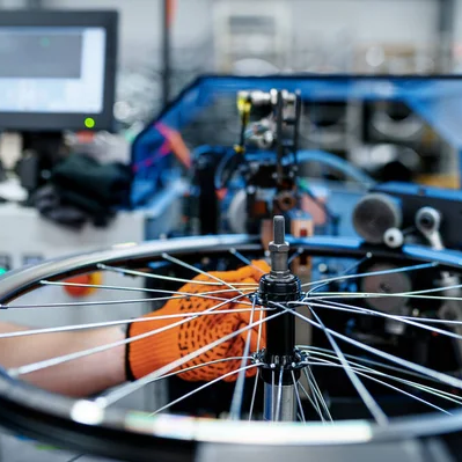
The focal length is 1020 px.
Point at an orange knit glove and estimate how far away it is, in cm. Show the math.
Pixel: (199, 329)
Edge pixels: (127, 373), (269, 270)
Apparent size = √((269 - 127)² + (373 - 270)²) = 175 px
Actual size ≈ 19.0 cm
Distance from the camera = focal length × actual size / apparent size = 1020 × 19.0 / 175 = 110.7 cm
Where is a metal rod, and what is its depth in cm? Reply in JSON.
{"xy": [102, 324], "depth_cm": 96.8}
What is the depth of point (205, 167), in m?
1.48
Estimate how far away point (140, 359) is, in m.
1.19
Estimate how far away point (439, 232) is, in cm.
124.7
